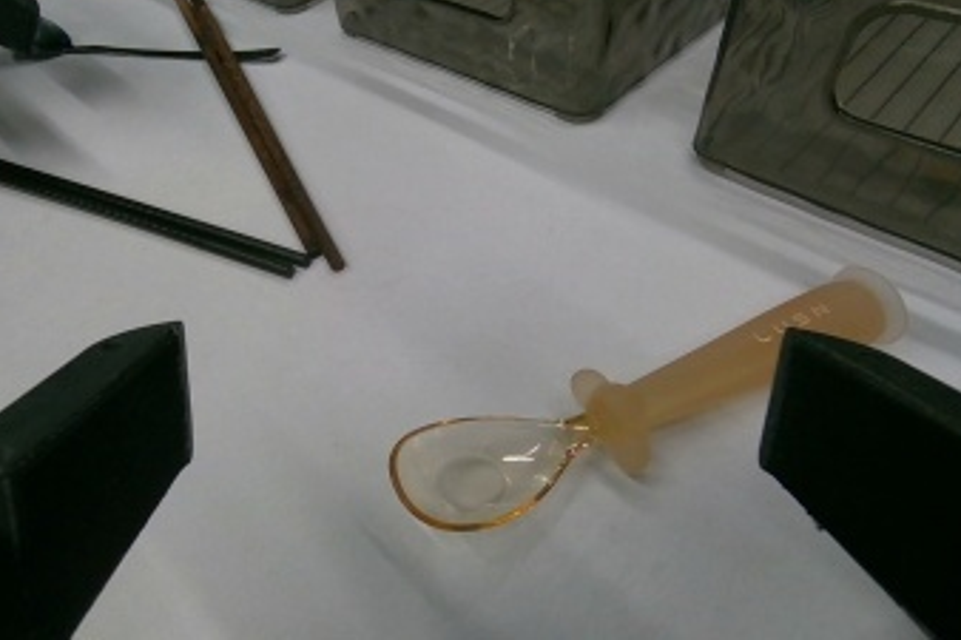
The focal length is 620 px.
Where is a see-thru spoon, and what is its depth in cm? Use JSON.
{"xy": [476, 467], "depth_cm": 14.7}
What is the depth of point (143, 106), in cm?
28.6
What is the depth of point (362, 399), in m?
0.165
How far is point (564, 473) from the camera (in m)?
0.144
